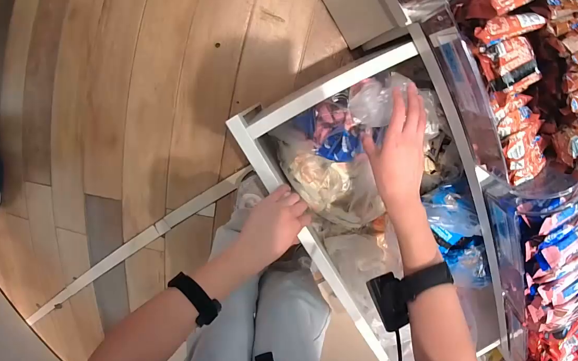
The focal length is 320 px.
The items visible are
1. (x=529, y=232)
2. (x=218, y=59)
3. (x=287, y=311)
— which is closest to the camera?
(x=529, y=232)

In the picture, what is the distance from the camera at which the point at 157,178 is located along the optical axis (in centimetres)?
88.8

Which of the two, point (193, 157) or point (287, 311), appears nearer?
point (287, 311)

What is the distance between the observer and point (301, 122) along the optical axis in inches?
19.88

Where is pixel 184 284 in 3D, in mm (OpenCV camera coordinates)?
(-117, 111, 327)

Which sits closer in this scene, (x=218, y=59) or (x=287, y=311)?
(x=287, y=311)

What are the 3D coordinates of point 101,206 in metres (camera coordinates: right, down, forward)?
(-0.612, 0.064, 0.917)

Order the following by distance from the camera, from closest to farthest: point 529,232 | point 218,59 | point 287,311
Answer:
1. point 529,232
2. point 287,311
3. point 218,59

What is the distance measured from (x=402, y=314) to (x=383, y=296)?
31 mm

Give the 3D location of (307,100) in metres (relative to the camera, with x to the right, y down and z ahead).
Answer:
(0.024, -0.110, 0.433)

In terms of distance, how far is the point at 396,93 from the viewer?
390mm

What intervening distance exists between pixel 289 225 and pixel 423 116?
233 millimetres

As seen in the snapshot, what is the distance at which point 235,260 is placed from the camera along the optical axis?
403 millimetres

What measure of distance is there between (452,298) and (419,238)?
0.08 meters

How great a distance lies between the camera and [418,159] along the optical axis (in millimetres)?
377

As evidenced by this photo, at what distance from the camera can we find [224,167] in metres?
0.89

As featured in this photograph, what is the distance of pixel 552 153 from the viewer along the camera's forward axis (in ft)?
1.02

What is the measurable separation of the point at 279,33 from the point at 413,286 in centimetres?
69.9

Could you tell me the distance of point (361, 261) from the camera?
649 millimetres

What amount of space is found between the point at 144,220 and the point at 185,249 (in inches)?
6.32

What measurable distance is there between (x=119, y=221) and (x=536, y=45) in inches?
43.02

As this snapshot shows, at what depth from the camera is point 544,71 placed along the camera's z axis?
264mm
